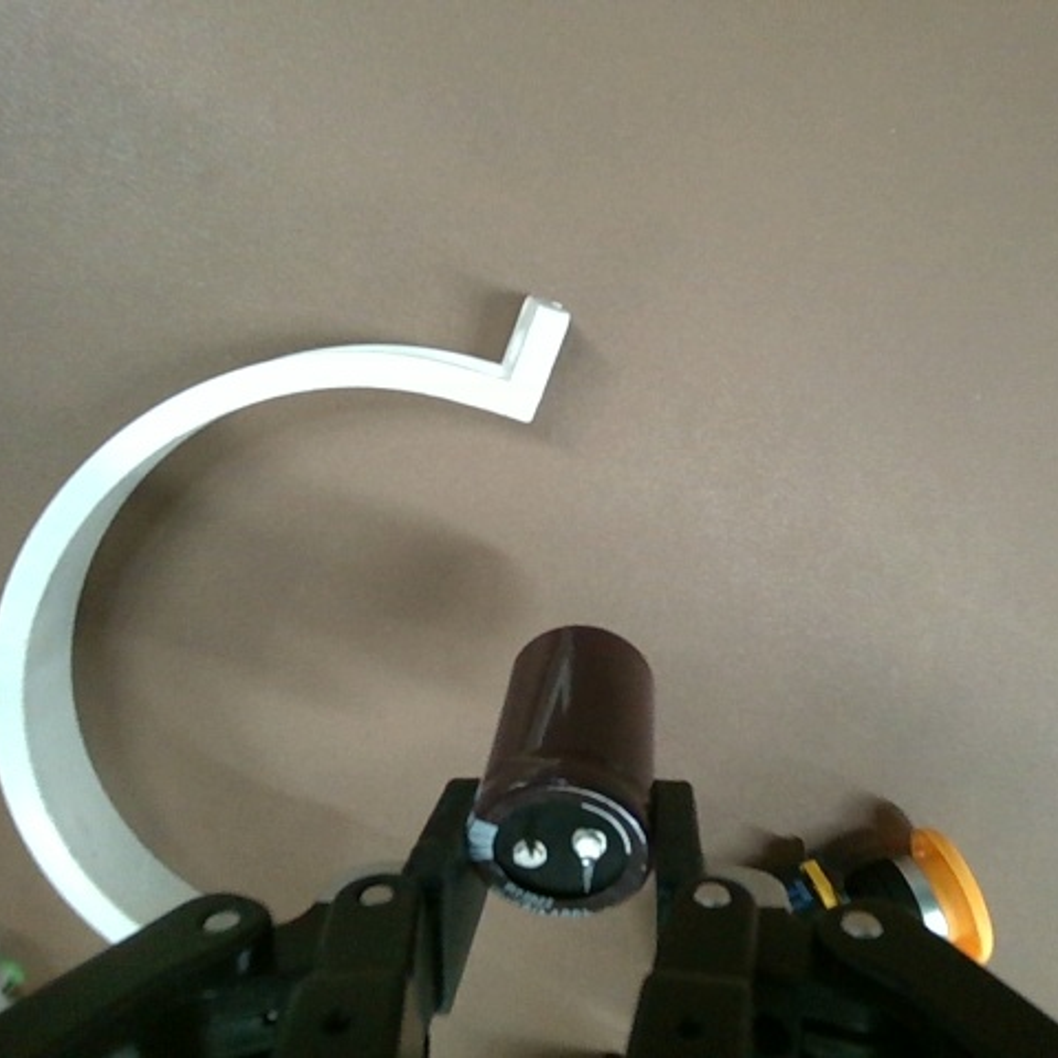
1. In 'the orange cap located at (962, 893) is ___ the camera than the capacitor', which phrase, farther from or closer to, would make the sentence wrong?
(A) closer to
(B) farther from
A
2. If the image were mirrored left-to-right, which side would the capacitor be on relative to the white curved bracket, left or right?
(A) left
(B) right
A
3. First claim: the capacitor is closer to the camera than the orange cap located at (962, 893). Second claim: the orange cap located at (962, 893) is closer to the camera than the capacitor. Which should be accepted, the first claim or the second claim?
(A) the first claim
(B) the second claim
A
4. Were the photo printed and hung upside down on a wall, which of the orange cap located at (962, 893) or the white curved bracket would be seen nearer the floor?
(A) the white curved bracket
(B) the orange cap
A
5. Starting at the orange cap located at (962, 893) in the picture, which horizontal direction leads toward the capacitor, left or right?
(A) left
(B) right
A
6. To separate the orange cap located at (962, 893) from the white curved bracket by inserting the gripper between them, on which side of the orange cap located at (962, 893) does it enter in the image, right or left?
(A) right
(B) left
B
